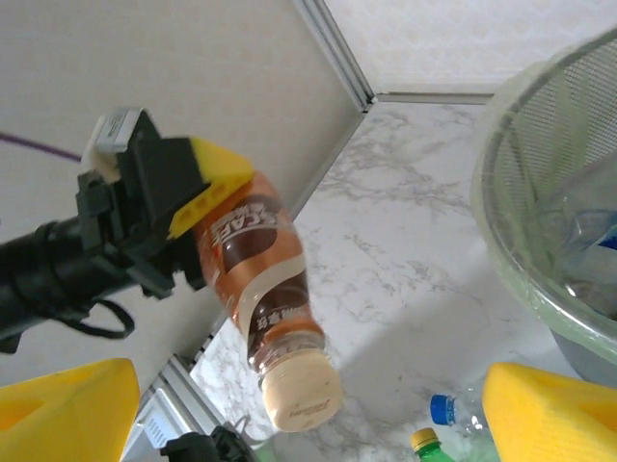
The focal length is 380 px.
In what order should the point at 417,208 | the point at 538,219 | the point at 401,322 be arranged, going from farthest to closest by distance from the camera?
the point at 417,208, the point at 401,322, the point at 538,219

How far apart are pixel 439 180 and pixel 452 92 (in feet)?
0.740

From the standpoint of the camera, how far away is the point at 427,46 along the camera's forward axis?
693 mm

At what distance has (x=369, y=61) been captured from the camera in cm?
82.2

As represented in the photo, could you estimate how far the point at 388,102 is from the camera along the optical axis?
2.736ft

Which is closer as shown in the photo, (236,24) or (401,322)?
(401,322)

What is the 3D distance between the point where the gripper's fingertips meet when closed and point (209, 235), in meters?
0.135

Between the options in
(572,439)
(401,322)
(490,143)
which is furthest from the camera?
(401,322)

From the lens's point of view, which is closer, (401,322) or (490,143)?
(490,143)

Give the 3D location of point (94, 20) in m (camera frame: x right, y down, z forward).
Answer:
(-0.301, -0.302, 0.531)

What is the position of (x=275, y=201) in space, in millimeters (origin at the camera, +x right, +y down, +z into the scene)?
(-20, -19, 225)

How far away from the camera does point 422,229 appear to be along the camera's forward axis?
24.22 inches

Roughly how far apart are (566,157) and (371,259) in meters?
0.346

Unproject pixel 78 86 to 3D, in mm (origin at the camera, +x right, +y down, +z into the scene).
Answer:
(-329, -212, 538)

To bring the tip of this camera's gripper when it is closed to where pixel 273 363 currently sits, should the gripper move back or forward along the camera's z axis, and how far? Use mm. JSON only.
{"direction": "forward", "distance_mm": 66}

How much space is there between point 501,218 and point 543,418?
0.656ft

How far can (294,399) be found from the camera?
0.494 ft

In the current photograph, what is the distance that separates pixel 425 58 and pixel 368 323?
513 mm

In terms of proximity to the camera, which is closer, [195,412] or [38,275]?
[38,275]

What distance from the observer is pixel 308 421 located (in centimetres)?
15.8

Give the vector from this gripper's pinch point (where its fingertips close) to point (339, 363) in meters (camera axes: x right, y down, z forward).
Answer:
(0.047, 0.158, 0.476)

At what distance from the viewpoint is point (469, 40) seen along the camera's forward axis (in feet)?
2.074

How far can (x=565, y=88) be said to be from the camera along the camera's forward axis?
29.2 cm

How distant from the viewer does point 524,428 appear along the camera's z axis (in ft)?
0.254

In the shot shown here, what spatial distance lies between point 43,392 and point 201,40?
2.247ft

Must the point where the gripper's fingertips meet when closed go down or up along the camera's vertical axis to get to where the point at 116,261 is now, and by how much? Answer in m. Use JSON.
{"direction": "up", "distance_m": 0.021}

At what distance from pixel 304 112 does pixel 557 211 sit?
1.978ft
